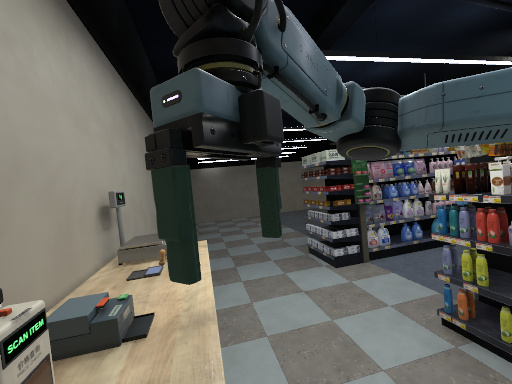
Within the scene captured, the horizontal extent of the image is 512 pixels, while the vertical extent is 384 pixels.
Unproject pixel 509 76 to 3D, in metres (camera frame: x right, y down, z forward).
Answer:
(0.291, -0.133, 0.273)

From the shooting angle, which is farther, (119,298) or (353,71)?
(353,71)

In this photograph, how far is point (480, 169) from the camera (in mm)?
1586

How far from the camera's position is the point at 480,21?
3.472 metres

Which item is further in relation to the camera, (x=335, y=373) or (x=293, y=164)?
(x=293, y=164)

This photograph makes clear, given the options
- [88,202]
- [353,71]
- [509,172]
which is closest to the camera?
[88,202]

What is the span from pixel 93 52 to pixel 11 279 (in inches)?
56.90

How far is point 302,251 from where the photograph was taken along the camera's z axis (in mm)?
4185

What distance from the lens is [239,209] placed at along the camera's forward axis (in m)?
9.314

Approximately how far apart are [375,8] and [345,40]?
0.658 metres

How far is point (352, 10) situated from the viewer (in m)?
2.539

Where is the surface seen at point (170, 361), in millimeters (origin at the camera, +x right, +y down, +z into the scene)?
(-193, 383, 538)

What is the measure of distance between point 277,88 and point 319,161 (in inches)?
129.04

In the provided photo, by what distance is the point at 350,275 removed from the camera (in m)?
2.995

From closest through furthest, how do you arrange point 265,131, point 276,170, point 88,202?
point 265,131 < point 276,170 < point 88,202

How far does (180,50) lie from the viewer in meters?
0.188

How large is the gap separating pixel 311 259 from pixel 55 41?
363.0 cm

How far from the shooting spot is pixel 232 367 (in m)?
1.664

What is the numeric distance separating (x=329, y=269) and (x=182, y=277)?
11.257 ft

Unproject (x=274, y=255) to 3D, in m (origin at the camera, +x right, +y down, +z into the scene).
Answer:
(0.319, 1.096, 4.111)

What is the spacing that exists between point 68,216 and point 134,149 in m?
1.389

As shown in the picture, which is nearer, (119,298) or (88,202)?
(119,298)

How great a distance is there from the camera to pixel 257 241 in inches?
205.65
